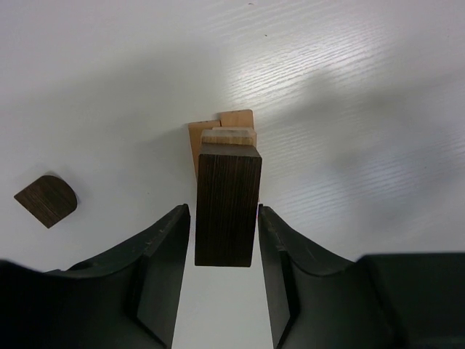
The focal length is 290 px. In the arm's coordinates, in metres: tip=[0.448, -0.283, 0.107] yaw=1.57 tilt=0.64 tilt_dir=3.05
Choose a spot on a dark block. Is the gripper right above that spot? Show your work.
Dark block: pixel (227, 207)
Going straight down, the gripper lands at: (222, 210)
Offset right in the image ≈ 0.002 m
Offset up in the image ≈ 0.005 m
Image right, in the arm's axes = (cos(yaw), sin(yaw)) = (cos(1.57), sin(1.57)) = (0.001, 1.000)
Image up, in the arm's axes = (-sin(yaw), cos(yaw)) = (-1.000, 0.001)
Move = offset right * image right + offset up * image up = 0.002 * (0.001, 1.000) + 0.005 * (-1.000, 0.001) = (-0.005, 0.002) m
New position = tip + move = (0.448, -0.283) + (-0.005, 0.002) = (0.443, -0.281) m
Distance to move = sqrt((-0.005)^2 + 0.002^2) = 0.005 m
Lined up (within 0.02 m)? 0.005 < 0.02, so yes
